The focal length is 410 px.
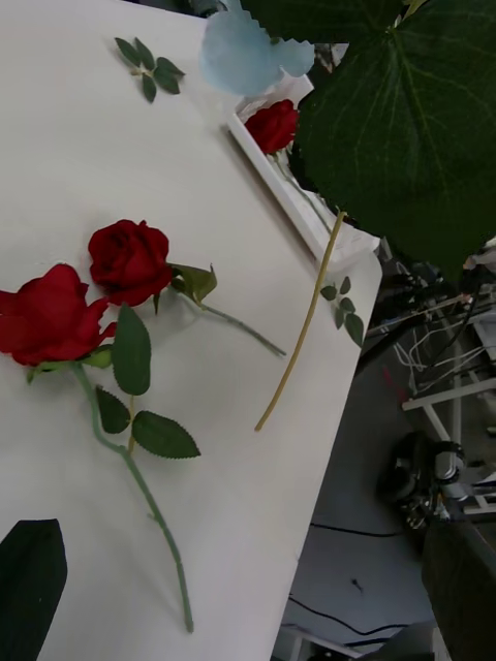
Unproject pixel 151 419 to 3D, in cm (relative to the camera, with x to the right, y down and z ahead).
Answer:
(-7.3, 6.9, 31.2)

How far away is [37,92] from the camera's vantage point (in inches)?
16.80

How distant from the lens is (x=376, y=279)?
1.052 meters

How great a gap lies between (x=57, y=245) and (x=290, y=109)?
61.0cm

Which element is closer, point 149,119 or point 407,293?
point 149,119

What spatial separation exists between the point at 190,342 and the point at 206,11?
2.110 m

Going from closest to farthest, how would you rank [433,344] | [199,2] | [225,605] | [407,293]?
1. [225,605]
2. [407,293]
3. [199,2]
4. [433,344]

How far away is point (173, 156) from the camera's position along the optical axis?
568 mm

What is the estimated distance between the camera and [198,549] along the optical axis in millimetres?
371

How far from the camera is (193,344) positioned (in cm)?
46.3

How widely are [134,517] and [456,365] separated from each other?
4.089m

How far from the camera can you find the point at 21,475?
0.286 metres

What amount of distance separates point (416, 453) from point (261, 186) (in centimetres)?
207.2

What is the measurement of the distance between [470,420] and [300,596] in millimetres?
3095

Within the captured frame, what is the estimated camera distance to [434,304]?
1.047 metres

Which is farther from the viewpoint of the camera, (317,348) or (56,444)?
(317,348)

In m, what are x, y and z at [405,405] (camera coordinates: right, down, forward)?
(1.119, 0.524, 2.832)

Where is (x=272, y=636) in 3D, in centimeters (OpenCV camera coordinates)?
(2.6, 30.3, 39.6)

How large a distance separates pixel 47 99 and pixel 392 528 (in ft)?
7.784

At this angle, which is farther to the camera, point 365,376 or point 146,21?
point 365,376

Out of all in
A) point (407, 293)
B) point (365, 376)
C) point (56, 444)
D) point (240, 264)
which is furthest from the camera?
point (365, 376)

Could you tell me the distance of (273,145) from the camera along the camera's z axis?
0.758 metres

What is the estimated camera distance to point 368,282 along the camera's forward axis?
989mm
